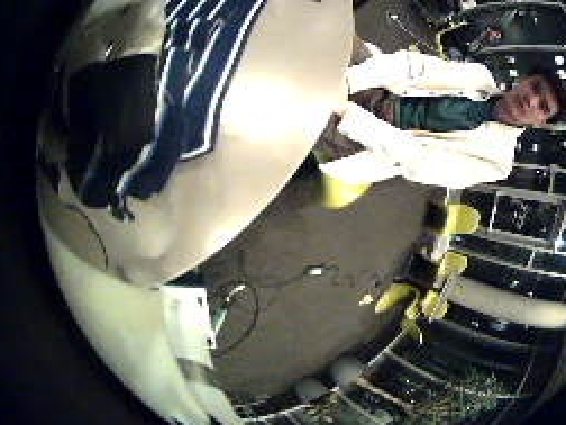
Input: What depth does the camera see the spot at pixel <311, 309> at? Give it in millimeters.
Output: ~1507 millimeters.
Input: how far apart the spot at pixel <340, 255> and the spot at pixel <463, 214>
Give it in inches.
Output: ~81.2 inches.
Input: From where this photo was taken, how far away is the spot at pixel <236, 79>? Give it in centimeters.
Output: ~17.4 centimeters.
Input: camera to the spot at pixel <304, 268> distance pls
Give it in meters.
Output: ~1.319 meters.
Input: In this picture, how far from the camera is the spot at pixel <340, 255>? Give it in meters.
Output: ~1.426 meters.
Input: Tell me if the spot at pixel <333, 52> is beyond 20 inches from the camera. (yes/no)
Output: No.
